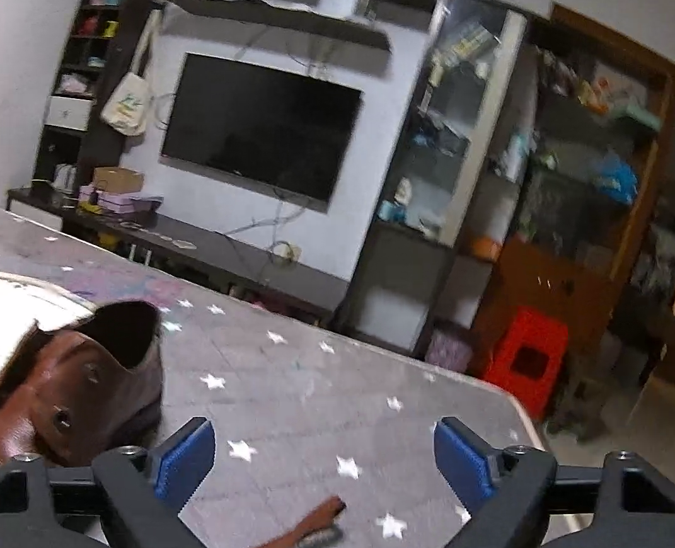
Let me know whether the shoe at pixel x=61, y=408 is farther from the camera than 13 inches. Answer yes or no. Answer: no
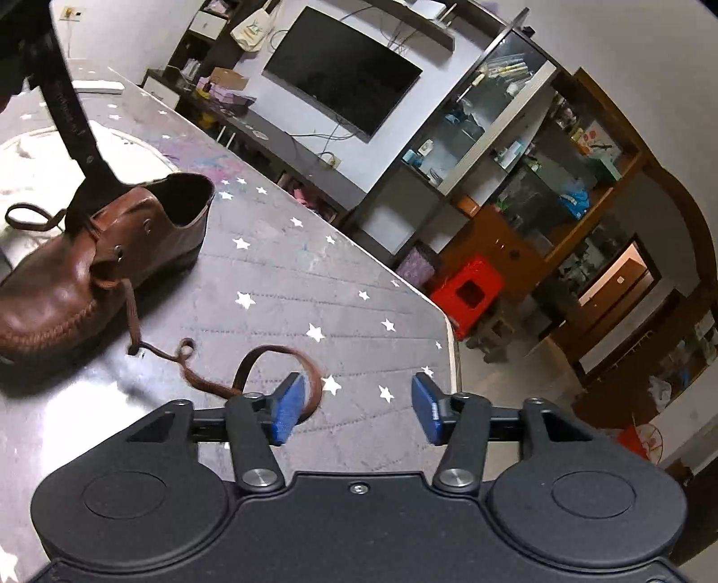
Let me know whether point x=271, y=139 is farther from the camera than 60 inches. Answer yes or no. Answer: yes
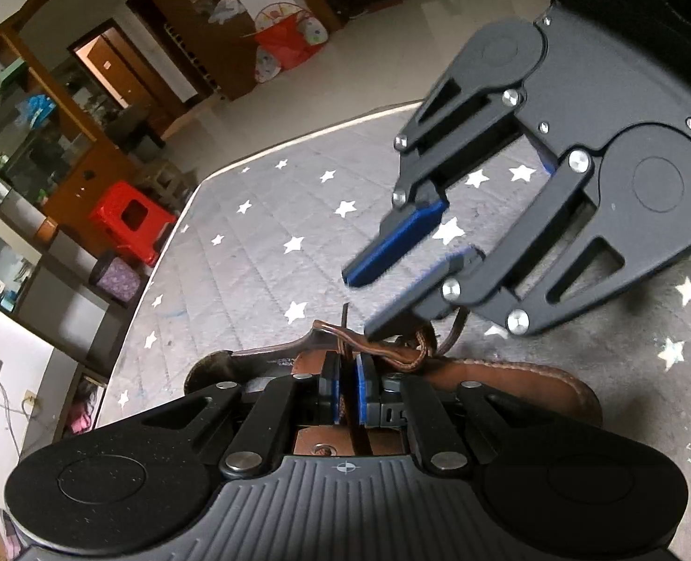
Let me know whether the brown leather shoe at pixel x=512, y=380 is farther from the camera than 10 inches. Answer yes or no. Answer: no
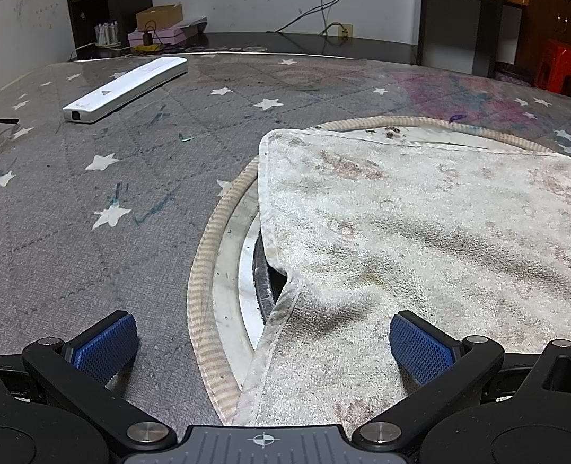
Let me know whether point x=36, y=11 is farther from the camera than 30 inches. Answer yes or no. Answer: yes
